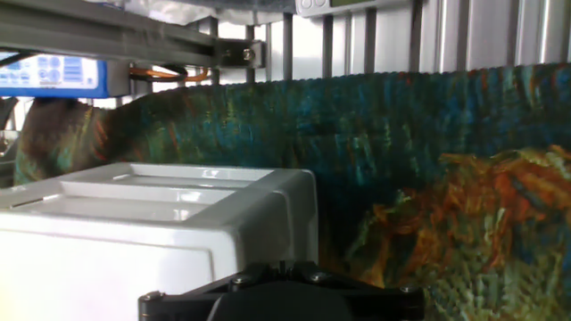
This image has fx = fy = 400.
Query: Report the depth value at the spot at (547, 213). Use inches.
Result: 13.7in
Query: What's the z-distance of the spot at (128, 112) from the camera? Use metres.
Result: 0.451m
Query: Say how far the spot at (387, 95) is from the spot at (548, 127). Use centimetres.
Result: 13.4cm
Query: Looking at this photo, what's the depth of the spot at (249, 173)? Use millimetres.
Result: 408mm
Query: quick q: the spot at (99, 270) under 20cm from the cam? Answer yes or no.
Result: no
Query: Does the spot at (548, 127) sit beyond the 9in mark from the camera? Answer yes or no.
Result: yes
